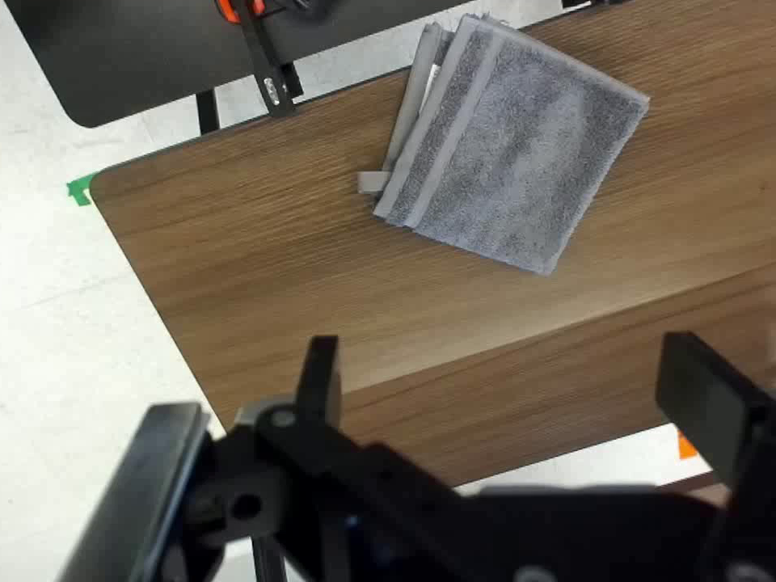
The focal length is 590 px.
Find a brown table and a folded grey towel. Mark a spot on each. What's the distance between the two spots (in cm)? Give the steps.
Brown table: at (233, 267), depth ≈ 53.3 cm
Folded grey towel: at (516, 153), depth ≈ 49.1 cm
Difference across the image ≈ 26.3 cm
Depth difference = 53.3 − 49.1 = 4.2 cm
Total distance = √(difference across the image² + depth difference²) = √(26.3² + 4.2²) = 26.6 cm
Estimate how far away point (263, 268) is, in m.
0.537
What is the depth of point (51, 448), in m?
1.466
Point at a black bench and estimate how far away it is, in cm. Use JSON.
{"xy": [136, 56], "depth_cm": 45.8}
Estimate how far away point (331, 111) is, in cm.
48.2
